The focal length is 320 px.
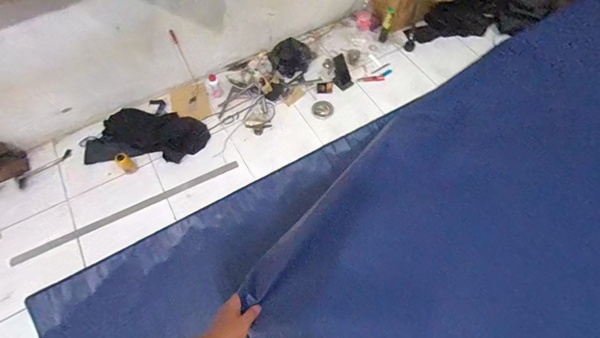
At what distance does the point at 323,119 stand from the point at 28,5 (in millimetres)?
1254

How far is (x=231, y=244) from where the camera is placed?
4.714 feet

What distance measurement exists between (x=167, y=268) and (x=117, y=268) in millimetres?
183

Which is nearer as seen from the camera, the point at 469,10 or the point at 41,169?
the point at 41,169

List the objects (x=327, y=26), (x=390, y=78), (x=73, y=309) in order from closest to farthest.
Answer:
1. (x=73, y=309)
2. (x=390, y=78)
3. (x=327, y=26)

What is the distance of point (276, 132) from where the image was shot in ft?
5.510

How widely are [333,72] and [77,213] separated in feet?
4.823

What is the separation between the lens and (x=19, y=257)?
132.0cm

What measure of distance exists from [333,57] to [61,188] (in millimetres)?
1520

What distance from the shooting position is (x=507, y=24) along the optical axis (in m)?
1.988

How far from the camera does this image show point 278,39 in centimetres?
192.9

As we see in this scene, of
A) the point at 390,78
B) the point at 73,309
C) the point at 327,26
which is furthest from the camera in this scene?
the point at 327,26

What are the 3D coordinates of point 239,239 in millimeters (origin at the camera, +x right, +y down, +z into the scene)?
(-271, 316, 1448)

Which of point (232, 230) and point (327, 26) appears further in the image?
point (327, 26)

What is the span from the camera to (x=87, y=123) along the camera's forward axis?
5.360ft

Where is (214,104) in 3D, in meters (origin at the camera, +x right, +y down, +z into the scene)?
(-0.475, -0.359, 1.785)

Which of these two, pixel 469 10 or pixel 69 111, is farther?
pixel 469 10

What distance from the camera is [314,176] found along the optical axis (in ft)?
4.879

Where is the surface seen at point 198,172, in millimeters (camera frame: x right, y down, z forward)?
(-493, 17, 1552)

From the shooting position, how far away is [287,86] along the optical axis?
1.830 metres

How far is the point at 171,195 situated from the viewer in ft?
4.943

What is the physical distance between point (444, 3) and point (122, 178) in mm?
2022

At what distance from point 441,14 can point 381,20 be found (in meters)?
0.370
